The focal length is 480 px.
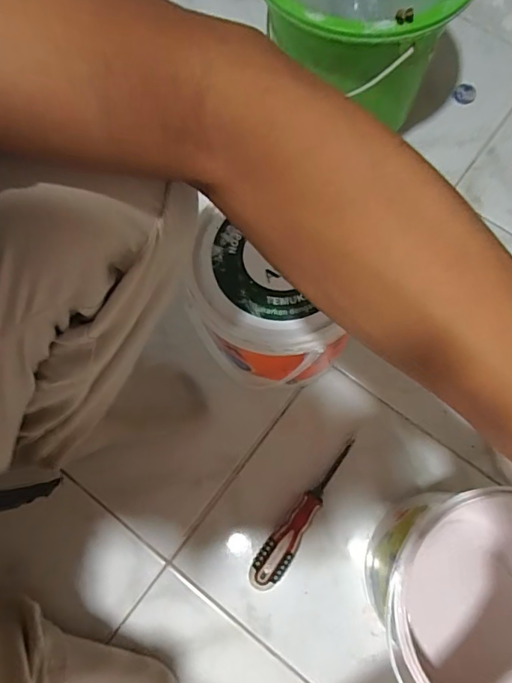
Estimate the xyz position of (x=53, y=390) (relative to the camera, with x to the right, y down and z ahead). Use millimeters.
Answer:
(-140, 35, 345)

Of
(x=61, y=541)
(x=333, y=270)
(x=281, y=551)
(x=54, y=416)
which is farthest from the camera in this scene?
(x=61, y=541)

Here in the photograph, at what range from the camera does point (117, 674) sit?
0.492 metres

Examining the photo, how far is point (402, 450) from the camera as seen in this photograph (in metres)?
0.560

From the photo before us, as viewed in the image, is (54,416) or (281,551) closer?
(54,416)

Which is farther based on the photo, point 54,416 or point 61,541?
point 61,541

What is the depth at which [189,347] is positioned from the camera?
0.613 m

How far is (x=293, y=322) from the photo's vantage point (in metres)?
0.421

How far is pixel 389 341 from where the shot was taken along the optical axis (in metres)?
0.191

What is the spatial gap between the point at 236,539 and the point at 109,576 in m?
0.149

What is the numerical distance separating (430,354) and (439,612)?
376 millimetres

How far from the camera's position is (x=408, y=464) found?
555 mm

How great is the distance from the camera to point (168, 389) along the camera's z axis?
1.957 ft

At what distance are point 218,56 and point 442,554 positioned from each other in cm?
46.5

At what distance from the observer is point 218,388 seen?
0.599 m

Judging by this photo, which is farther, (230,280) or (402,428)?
(402,428)

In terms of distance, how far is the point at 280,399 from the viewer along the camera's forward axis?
0.591 m

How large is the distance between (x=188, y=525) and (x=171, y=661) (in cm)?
13.7

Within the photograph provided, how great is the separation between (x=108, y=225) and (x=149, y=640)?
0.493 m

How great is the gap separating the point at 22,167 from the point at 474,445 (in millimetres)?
547

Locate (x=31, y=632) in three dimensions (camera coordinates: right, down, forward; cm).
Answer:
(-21.1, 27.7, 46.6)

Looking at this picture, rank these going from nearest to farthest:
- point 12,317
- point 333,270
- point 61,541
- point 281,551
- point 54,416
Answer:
point 333,270, point 12,317, point 54,416, point 281,551, point 61,541

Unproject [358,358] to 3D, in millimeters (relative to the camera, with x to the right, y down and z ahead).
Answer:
(132, 22, 594)
